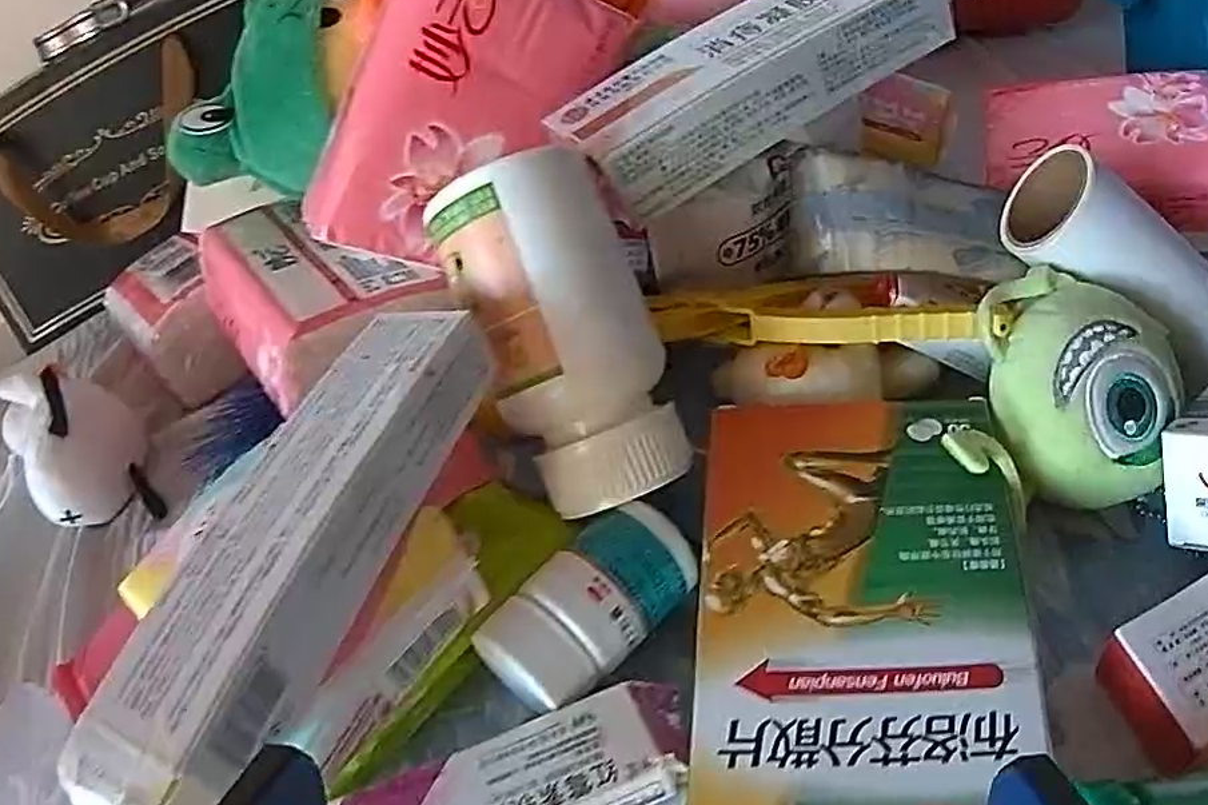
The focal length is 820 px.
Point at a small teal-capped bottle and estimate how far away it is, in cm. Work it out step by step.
Location: (586, 609)
Opposite edges: (507, 691), (676, 526)
Apparent size = sqrt((676 - 507)^2 + (691 - 526)^2) = 236 px
Physical size ≈ 6.3 cm
Distance = focal length * physical size / apparent size = 820 * 6.3 / 236 = 21.9 cm
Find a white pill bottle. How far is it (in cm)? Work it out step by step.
Location: (559, 329)
Opposite edges: (495, 161), (627, 499)
Apparent size = sqrt((627 - 495)^2 + (499 - 161)^2) = 363 px
Physical size ≈ 10.1 cm
Distance = focal length * physical size / apparent size = 820 * 10.1 / 363 = 22.8 cm
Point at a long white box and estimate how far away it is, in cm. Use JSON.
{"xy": [760, 75], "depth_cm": 22.8}
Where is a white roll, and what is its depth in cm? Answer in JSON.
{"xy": [1120, 255], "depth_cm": 21.3}
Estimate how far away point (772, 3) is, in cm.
24.0
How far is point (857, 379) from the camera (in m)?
0.246
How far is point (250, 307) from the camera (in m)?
0.281
